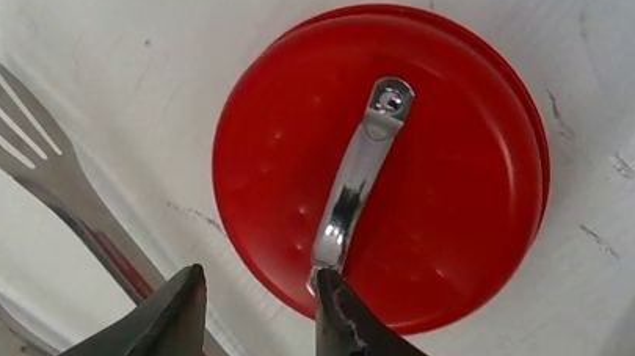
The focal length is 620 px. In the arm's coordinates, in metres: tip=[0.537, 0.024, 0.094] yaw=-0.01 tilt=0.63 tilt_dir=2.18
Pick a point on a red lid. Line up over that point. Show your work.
Red lid: at (458, 199)
Where the gripper would land: (313, 230)
Offset right in the image ≈ 0.039 m
Offset up in the image ≈ 0.013 m
Image right, in the arm's axes = (cos(yaw), sin(yaw)) = (cos(-0.01), sin(-0.01)) = (1.000, -0.010)
Image up, in the arm's axes = (-sin(yaw), cos(yaw)) = (0.010, 1.000)
Move = offset right × image right + offset up × image up = 0.039 × (1.000, -0.010) + 0.013 × (0.010, 1.000) = (0.039, 0.013) m
New position = tip + move = (0.537, 0.024) + (0.039, 0.013) = (0.576, 0.037) m
Distance to move = √(0.039² + 0.013²) = 0.041 m
Lined up before moving (within 0.02 m)? 0.041 ≥ 0.02, so no
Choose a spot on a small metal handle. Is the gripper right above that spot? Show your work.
Small metal handle: at (391, 98)
Where the gripper would land: (313, 230)
Offset right in the image ≈ 0.020 m
Offset up in the image ≈ 0.040 m
Image right, in the arm's axes = (cos(yaw), sin(yaw)) = (cos(-0.01), sin(-0.01)) = (1.000, -0.010)
Image up, in the arm's axes = (-sin(yaw), cos(yaw)) = (0.010, 1.000)
Move = offset right × image right + offset up × image up = 0.020 × (1.000, -0.010) + 0.040 × (0.010, 1.000) = (0.020, 0.040) m
New position = tip + move = (0.537, 0.024) + (0.020, 0.040) = (0.557, 0.064) m
Distance to move = √(0.020² + 0.040²) = 0.045 m
Lined up (within 0.02 m)? 0.045 ≥ 0.02, so no
